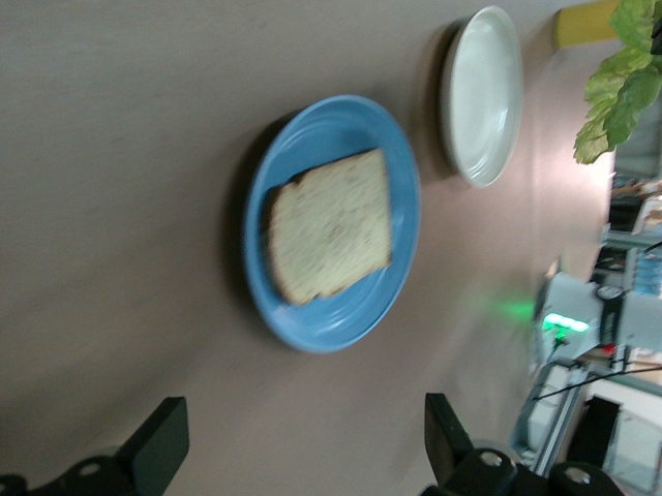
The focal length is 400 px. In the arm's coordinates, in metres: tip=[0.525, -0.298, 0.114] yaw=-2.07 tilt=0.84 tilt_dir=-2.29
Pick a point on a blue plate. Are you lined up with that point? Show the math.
Blue plate: pixel (336, 128)
Where the gripper would land, going straight down: (171, 322)
Offset right in the picture ≈ 0.147 m
Offset up in the picture ≈ 0.117 m
Picture right, in the arm's axes = (cos(yaw), sin(yaw)) = (cos(-2.07), sin(-2.07)) = (-0.479, -0.878)
Picture up, in the arm's axes = (-sin(yaw), cos(yaw)) = (0.878, -0.479)
Move = offset right × picture right + offset up × picture up = 0.147 × (-0.479, -0.878) + 0.117 × (0.878, -0.479) = (0.032, -0.185) m
Target = tip + move = (0.525, -0.298) + (0.032, -0.185) = (0.557, -0.483) m
Length of the move = √(0.032² + (-0.185)²) = 0.188 m
Lined up (within 0.02 m)? 0.188 ≥ 0.02, so no
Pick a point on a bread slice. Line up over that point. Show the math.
Bread slice: pixel (329, 216)
Where the gripper would land, going straight down: (171, 322)
Offset right in the picture ≈ 0.126 m
Offset up in the picture ≈ 0.051 m
Picture right, in the arm's axes = (cos(yaw), sin(yaw)) = (cos(-2.07), sin(-2.07)) = (-0.479, -0.878)
Picture up, in the arm's axes = (-sin(yaw), cos(yaw)) = (0.878, -0.479)
Move = offset right × picture right + offset up × picture up = 0.126 × (-0.479, -0.878) + 0.051 × (0.878, -0.479) = (-0.016, -0.135) m
Target = tip + move = (0.525, -0.298) + (-0.016, -0.135) = (0.509, -0.433) m
Length of the move = √((-0.016)² + (-0.135)²) = 0.136 m
Lined up before the move (within 0.02 m)? 0.136 ≥ 0.02, so no
